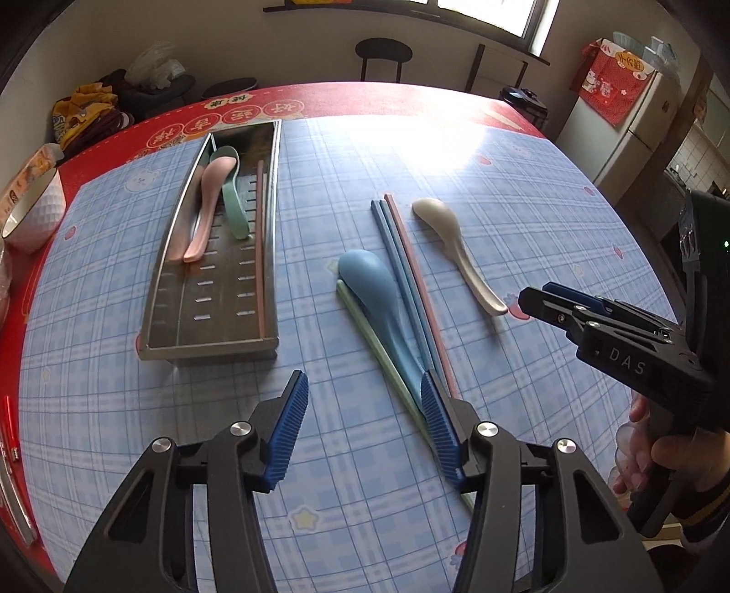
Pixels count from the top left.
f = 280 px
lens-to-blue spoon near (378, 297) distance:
7.9 in
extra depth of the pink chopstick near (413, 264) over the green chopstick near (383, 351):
1.5 in
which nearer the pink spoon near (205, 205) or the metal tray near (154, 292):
The metal tray
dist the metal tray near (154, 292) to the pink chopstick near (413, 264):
7.9 in
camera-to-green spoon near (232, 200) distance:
8.9 in
